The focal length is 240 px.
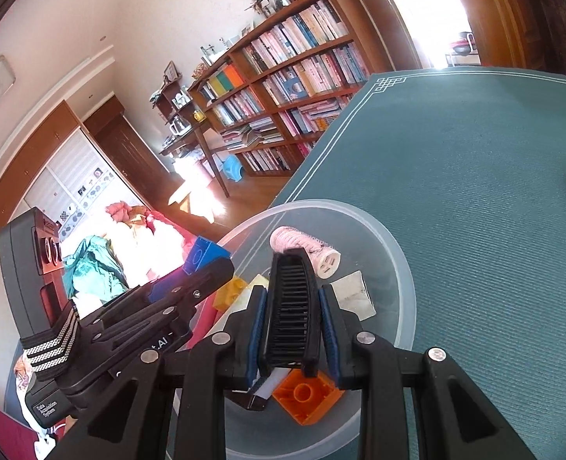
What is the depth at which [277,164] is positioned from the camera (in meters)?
1.93

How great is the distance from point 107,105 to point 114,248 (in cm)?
457.3

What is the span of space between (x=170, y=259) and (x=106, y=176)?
9.518ft

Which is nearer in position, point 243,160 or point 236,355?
point 236,355

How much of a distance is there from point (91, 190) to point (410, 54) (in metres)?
4.01

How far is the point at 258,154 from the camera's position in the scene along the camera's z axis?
200.9 centimetres

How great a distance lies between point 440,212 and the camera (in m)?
0.17

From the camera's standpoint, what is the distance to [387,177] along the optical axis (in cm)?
23.1

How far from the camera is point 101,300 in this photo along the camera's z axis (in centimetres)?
93.4

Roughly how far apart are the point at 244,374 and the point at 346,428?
70 mm

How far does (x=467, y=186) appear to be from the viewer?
16.5 centimetres

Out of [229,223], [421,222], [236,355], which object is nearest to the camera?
[236,355]

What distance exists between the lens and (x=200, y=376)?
0.06 metres

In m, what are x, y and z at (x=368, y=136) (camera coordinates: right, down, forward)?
(0.117, -0.130, 0.299)

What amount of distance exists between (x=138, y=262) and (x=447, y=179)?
1.30 metres

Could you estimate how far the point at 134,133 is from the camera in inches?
159.98

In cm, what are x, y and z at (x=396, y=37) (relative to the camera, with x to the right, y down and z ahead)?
(51.7, -89.9, 75.0)

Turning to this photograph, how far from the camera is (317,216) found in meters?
0.21

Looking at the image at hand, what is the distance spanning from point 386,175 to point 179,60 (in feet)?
8.11

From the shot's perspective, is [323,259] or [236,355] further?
[323,259]

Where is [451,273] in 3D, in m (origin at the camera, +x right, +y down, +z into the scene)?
(0.117, 0.031, 0.135)

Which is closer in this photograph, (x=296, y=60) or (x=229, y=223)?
(x=296, y=60)

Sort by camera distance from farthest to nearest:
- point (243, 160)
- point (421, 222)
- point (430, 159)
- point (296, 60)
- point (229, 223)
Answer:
point (243, 160), point (229, 223), point (296, 60), point (430, 159), point (421, 222)
